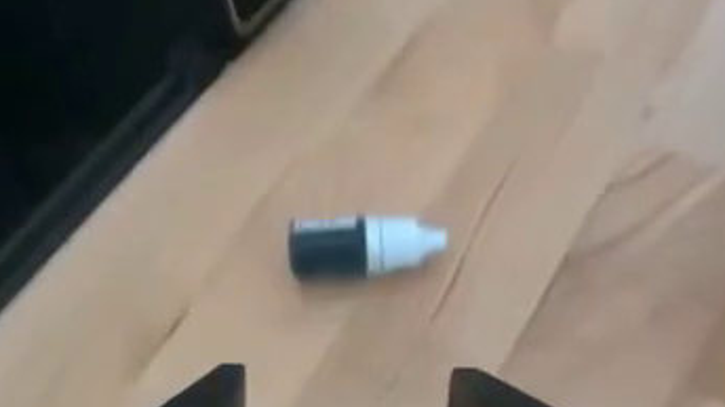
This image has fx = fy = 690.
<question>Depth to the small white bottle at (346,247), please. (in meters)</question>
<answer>Maybe 0.209 meters.</answer>
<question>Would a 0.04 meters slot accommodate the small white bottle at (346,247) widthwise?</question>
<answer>yes</answer>
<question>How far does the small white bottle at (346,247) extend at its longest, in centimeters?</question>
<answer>Around 4.9 centimeters long.</answer>
